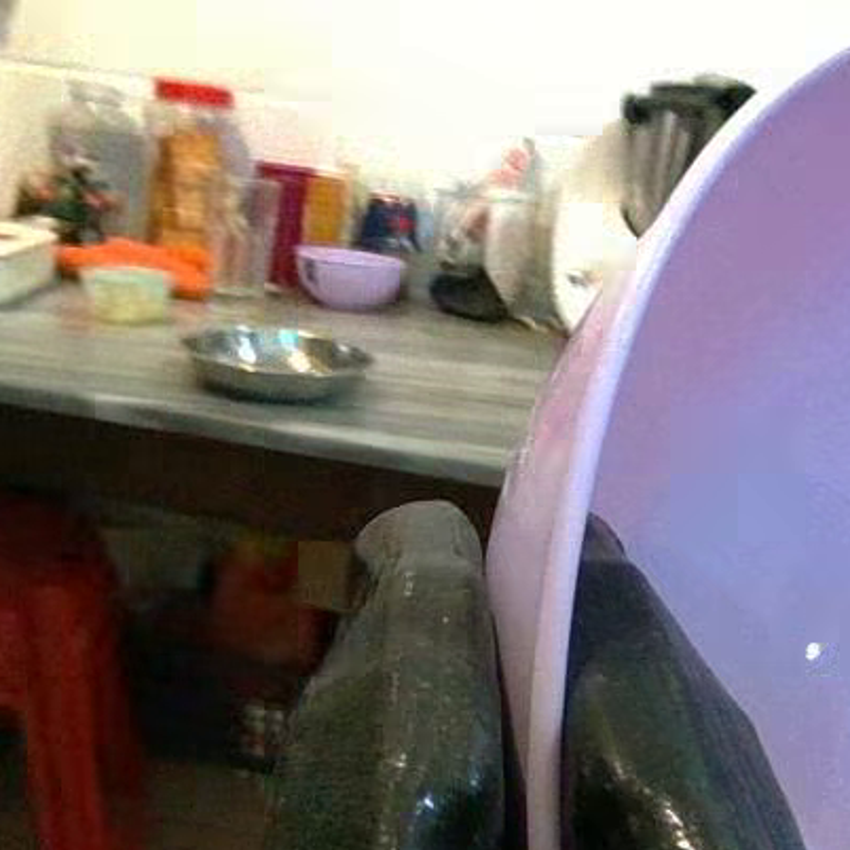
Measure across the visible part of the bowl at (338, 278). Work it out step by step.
Actual size ≈ 12.2 cm
Opposite edges: (298, 274), (399, 284)
Size in pixels = √((399 - 298)² + (284 - 274)²) = 101 px
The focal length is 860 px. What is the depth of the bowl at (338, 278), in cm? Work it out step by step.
Depth = focal length × actual size / size in pixels = 860 × 12.2 / 101 = 103.9 cm
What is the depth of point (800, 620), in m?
0.129
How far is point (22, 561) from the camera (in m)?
0.883
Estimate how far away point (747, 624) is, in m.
0.125
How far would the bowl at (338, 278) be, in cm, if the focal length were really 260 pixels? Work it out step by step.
Depth = focal length × actual size / size in pixels = 260 × 12.2 / 101 = 31.4 cm
